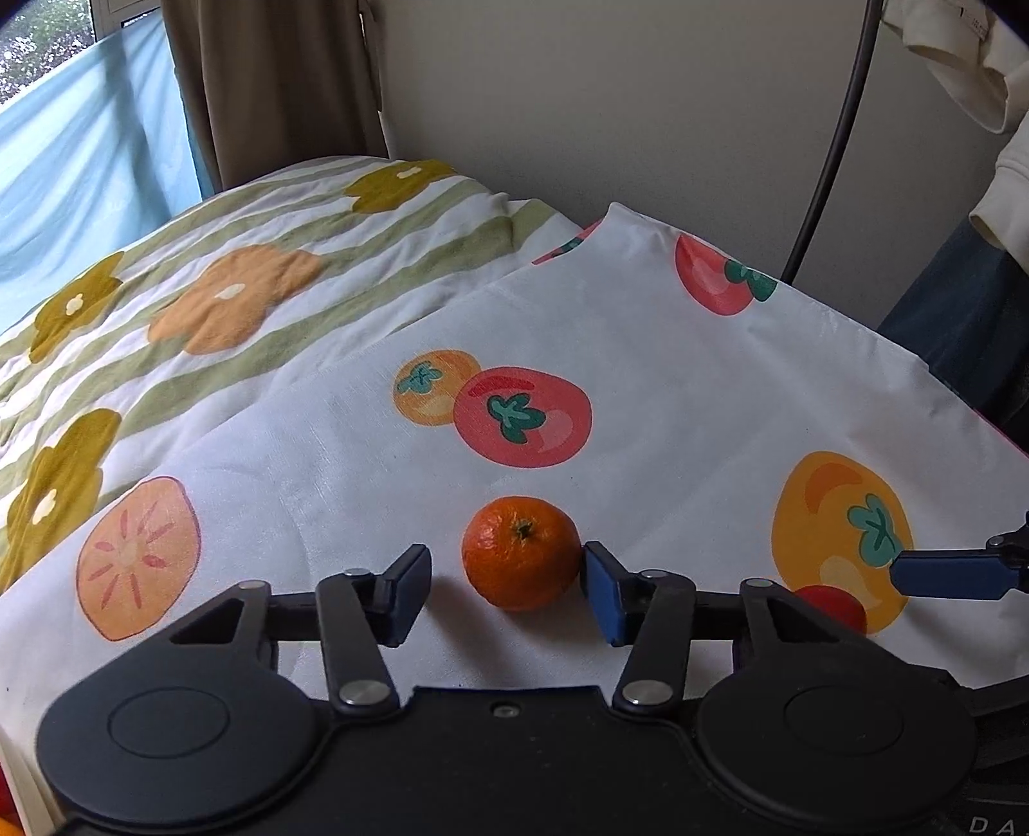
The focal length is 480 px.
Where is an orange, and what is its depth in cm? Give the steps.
Position in the image: (519, 546)
Opposite edges: (521, 496), (521, 610)
Span in the image = 610 - 496 = 114 px
Actual span ≈ 3.6 cm
Distance = focal length · actual span / span in the image = 480 · 3.6 / 114 = 15.2 cm
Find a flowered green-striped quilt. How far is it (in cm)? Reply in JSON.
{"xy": [301, 265], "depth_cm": 63.5}
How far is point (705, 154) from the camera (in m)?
0.587
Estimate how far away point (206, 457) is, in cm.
19.8
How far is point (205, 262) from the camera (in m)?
0.663
